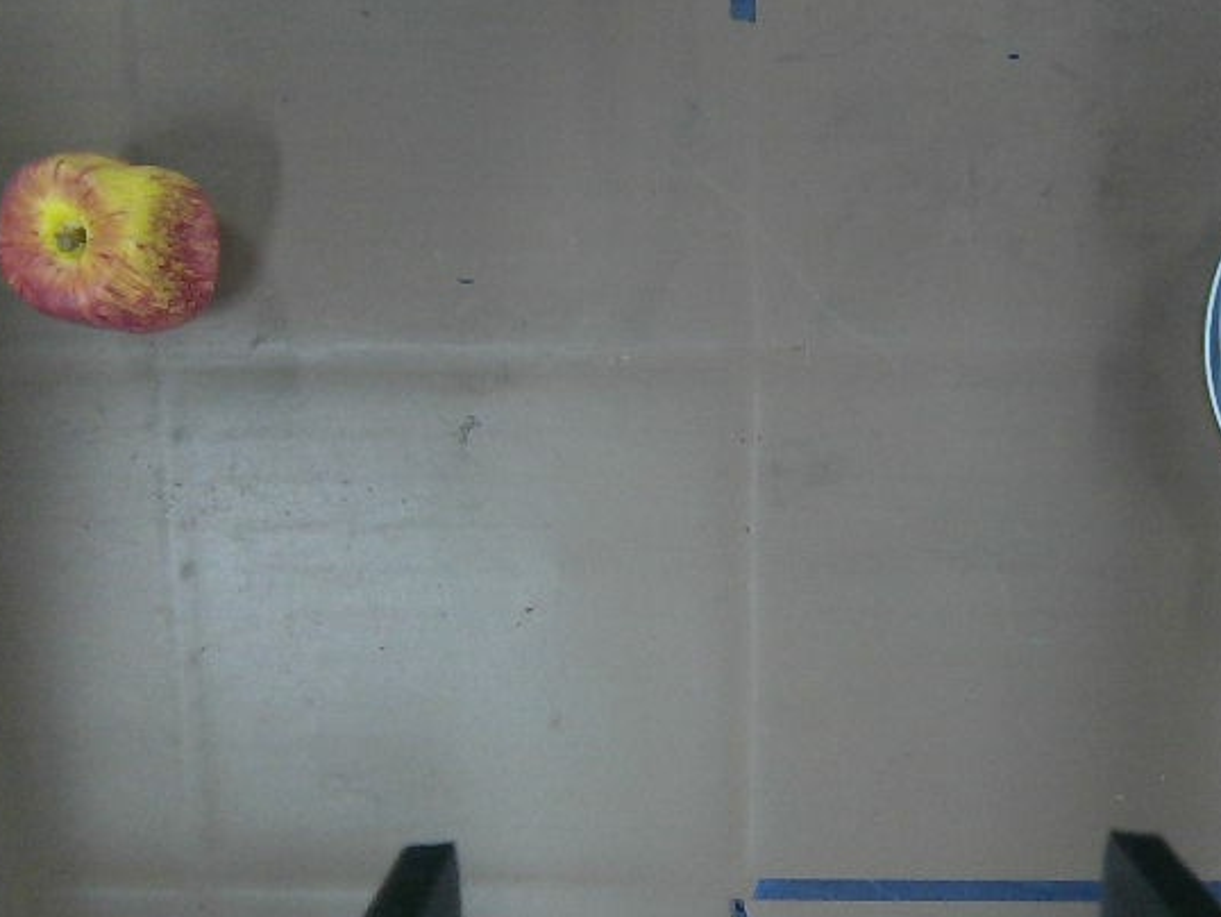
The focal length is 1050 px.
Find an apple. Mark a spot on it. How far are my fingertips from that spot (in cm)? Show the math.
Where the fingertips would meet: pixel (775, 866), depth ~ 16.0 cm
Apple: pixel (105, 239), depth ~ 37.2 cm
Ahead = object depth - fingertip depth = 37.2 - 16.0 = 21.2 cm
Right of the fingertips ~ -22.1 cm
Down from the fingertips ~ -14.6 cm
Distance = sqrt(ahead**2 + right**2 + down**2) = sqrt(21.2**2 + (-22.1)**2 + (-14.6)**2) = 33.9 cm
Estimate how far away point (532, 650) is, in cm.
45.8
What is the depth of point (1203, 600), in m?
0.447
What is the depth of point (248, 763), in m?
0.468
